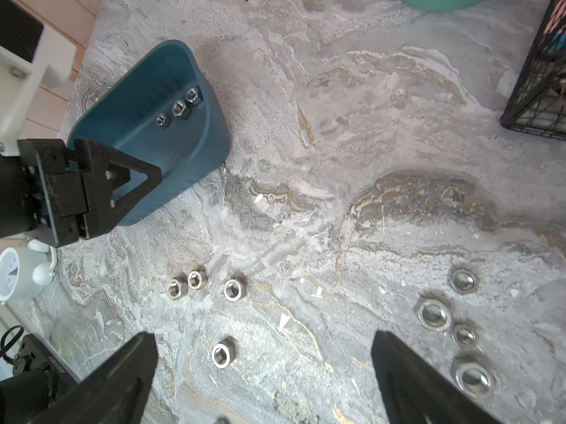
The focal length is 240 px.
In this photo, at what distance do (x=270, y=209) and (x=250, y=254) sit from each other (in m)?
0.056

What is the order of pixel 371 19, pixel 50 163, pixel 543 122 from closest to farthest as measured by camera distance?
1. pixel 50 163
2. pixel 543 122
3. pixel 371 19

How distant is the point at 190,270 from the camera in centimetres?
30.8

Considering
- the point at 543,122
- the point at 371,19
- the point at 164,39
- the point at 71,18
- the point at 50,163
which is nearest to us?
the point at 50,163

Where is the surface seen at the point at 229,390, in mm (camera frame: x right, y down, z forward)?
(-63, 192, 270)

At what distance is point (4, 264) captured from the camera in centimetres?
38.8

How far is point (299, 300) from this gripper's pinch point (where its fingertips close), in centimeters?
16.9

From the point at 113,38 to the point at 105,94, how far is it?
0.217 metres

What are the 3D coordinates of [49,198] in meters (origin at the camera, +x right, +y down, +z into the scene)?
(-0.150, -0.008, 0.141)

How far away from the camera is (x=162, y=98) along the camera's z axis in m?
0.349

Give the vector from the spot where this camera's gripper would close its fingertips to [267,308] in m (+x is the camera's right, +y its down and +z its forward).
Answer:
(-0.013, 0.053, 0.173)

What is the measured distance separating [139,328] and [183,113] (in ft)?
0.958

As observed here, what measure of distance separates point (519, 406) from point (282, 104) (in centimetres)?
33.5

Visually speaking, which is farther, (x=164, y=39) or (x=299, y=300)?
(x=164, y=39)

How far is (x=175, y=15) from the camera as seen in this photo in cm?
38.2

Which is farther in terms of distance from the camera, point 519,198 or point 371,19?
point 371,19

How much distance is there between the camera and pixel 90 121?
328mm

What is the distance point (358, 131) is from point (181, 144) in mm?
242

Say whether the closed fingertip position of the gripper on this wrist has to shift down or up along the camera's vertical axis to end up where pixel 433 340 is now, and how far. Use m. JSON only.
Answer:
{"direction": "down", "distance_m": 0.055}

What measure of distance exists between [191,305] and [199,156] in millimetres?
178

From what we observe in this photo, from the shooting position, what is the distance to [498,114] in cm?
22.4

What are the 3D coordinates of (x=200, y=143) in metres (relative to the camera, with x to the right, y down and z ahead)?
(-0.089, -0.068, 0.248)

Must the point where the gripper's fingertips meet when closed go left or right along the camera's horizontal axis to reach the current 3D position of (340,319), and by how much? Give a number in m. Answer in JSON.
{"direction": "right", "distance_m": 0.062}

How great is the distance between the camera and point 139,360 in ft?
0.266

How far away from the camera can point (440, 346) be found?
0.216 meters

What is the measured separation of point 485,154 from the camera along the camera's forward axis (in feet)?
0.735
